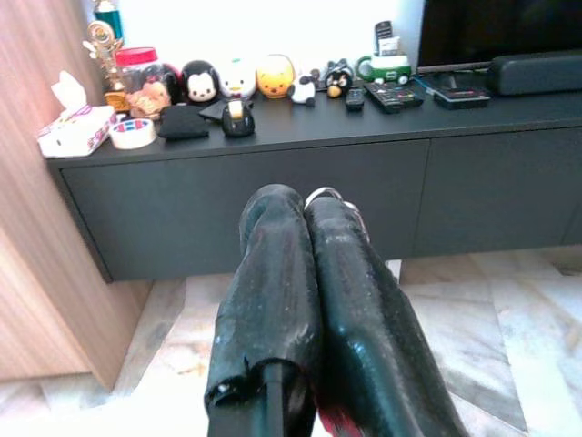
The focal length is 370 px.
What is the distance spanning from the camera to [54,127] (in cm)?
76.5

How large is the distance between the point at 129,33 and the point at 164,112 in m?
0.333

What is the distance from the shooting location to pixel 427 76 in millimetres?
996

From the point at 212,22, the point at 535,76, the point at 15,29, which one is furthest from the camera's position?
the point at 212,22

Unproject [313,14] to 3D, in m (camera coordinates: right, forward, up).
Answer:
(0.083, 1.014, 0.538)

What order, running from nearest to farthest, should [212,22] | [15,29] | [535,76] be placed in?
[15,29] < [535,76] < [212,22]

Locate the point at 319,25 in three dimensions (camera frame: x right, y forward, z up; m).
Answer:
(0.102, 1.031, 0.514)

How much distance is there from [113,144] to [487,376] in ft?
3.414

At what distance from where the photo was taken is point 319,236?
0.236 ft

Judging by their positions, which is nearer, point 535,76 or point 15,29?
point 15,29

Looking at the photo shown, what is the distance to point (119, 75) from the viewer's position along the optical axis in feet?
3.179

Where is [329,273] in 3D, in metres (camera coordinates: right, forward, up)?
(0.008, 0.063, -0.011)

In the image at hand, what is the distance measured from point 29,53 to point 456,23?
3.156 ft

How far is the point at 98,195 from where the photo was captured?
0.811 m

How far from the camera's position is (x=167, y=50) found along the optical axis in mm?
1054

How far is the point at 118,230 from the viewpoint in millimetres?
866

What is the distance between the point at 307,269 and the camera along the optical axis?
6.2cm

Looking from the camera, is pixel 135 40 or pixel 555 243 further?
pixel 135 40

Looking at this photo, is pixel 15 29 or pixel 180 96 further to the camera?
pixel 180 96

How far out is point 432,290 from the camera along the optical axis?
111.0 centimetres

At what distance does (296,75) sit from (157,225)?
1.895 ft

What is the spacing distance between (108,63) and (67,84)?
206 millimetres

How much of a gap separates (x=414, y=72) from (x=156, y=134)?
0.725 m
